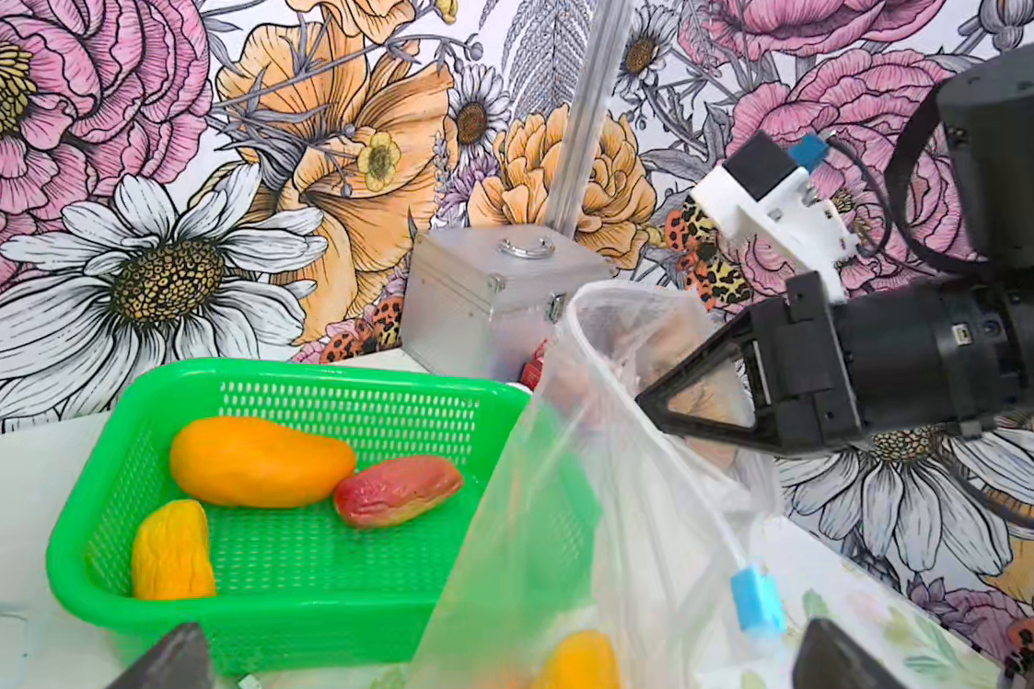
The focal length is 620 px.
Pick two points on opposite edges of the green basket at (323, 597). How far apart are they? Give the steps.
True size ≈ 24.3 cm
Edge pixels: (270, 670), (298, 365)
Size in the image = √((298 − 270)² + (670 − 365)²) = 306 px
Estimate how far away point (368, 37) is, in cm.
65.6
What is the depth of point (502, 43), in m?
0.786
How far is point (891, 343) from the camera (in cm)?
24.9
